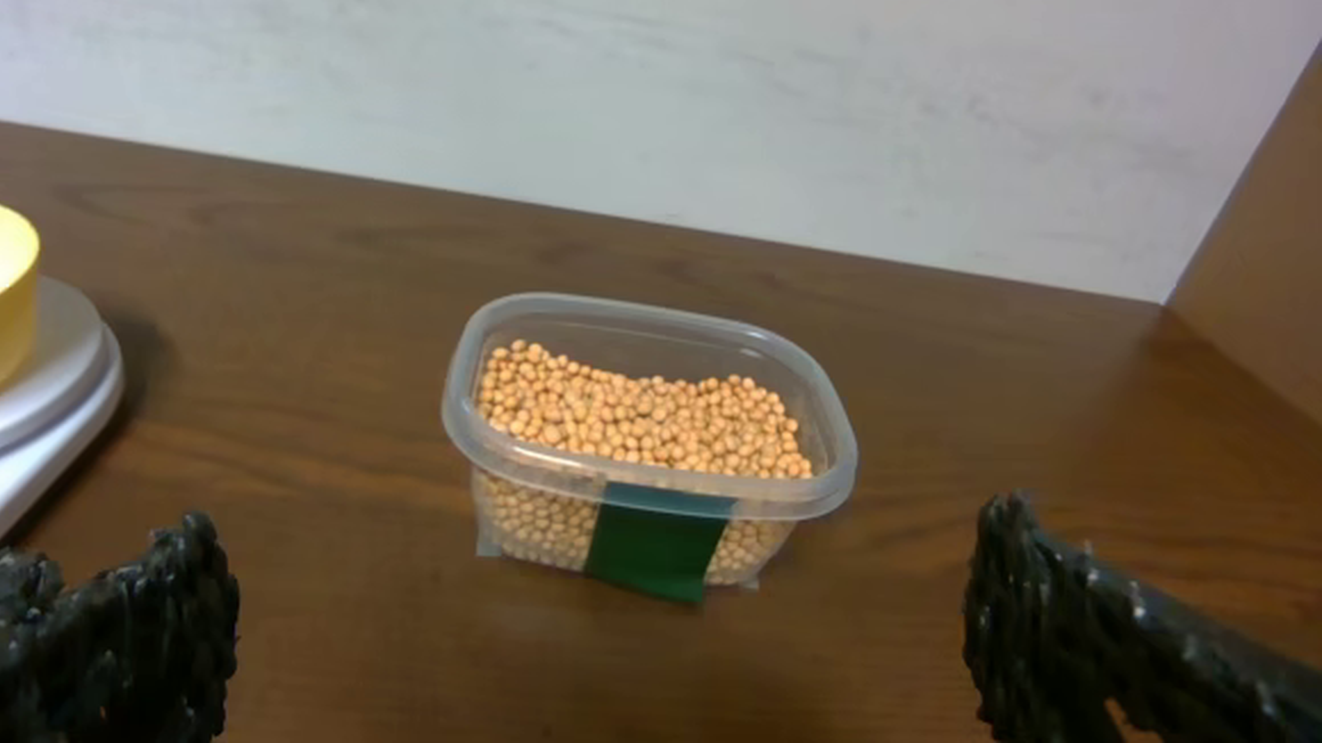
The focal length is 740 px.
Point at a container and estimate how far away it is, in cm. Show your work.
Position in the image: (543, 484)
Opposite edges: (443, 410), (854, 484)
Size in pixels = sqrt((854 - 443)^2 + (484 - 410)^2) = 418 px
True size: about 15.1 cm
Depth = focal length * true size / size in pixels = 740 * 15.1 / 418 = 26.7 cm
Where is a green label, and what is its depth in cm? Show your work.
Position in the image: (650, 550)
Opposite edges: (598, 522), (713, 553)
Size in pixels = sqrt((713 - 598)^2 + (553 - 522)^2) = 119 px
True size: about 4.6 cm
Depth = focal length * true size / size in pixels = 740 * 4.6 / 119 = 28.6 cm
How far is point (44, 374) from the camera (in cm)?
29.3
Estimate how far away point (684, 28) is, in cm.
55.1
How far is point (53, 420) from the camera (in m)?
0.29
